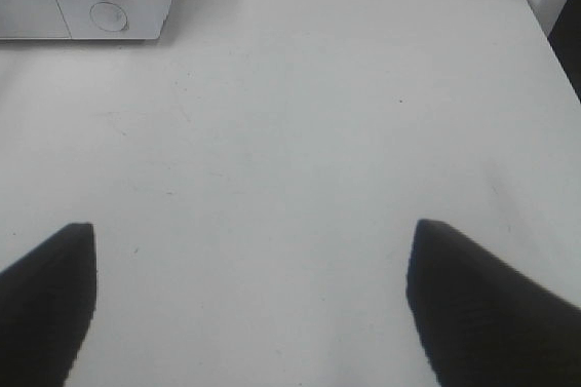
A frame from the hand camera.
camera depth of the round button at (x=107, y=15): 50.8 centimetres
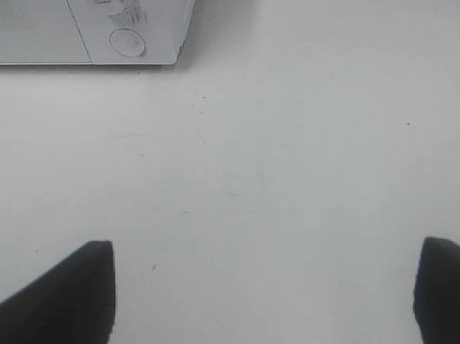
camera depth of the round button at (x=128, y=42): 51.0 centimetres
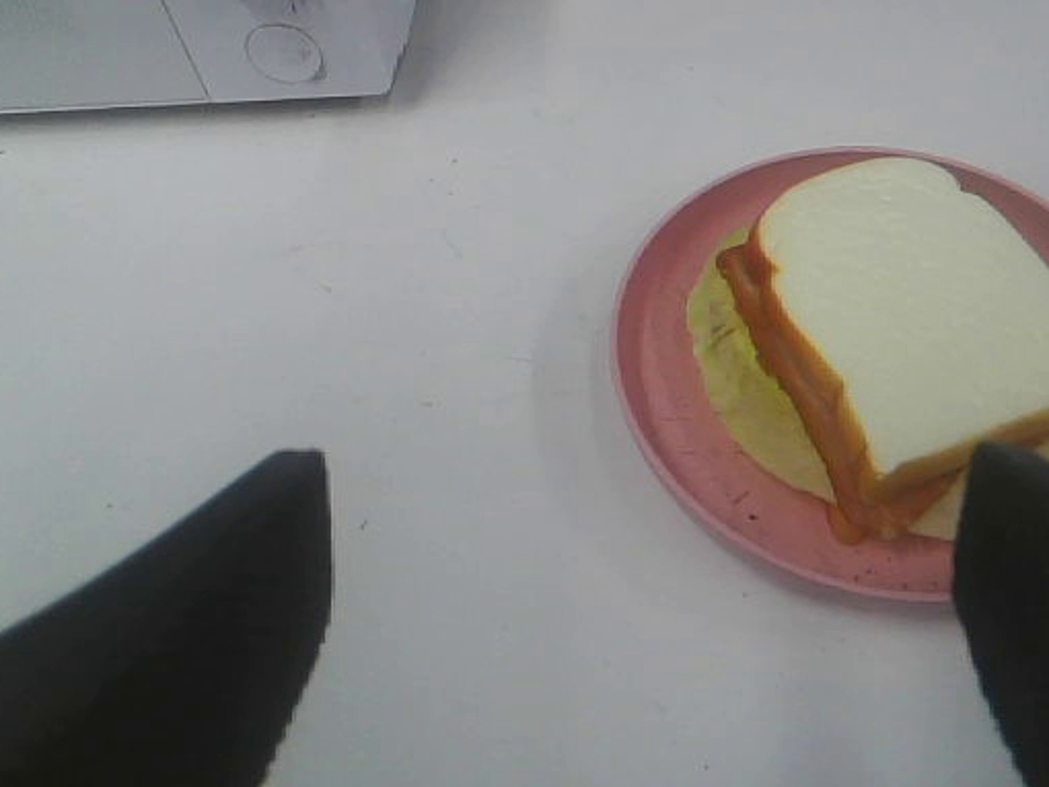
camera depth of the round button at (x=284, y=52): 50.2 centimetres
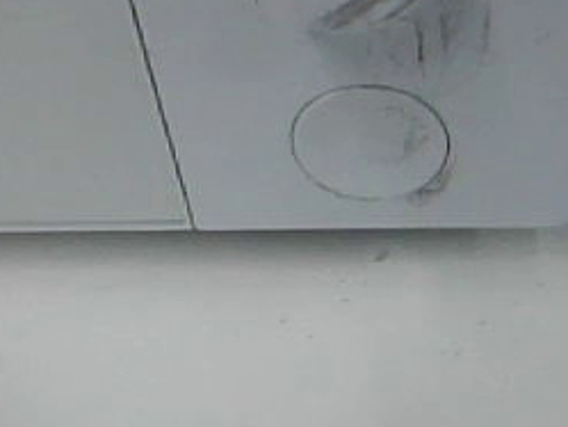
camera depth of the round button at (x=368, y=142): 25.6 centimetres
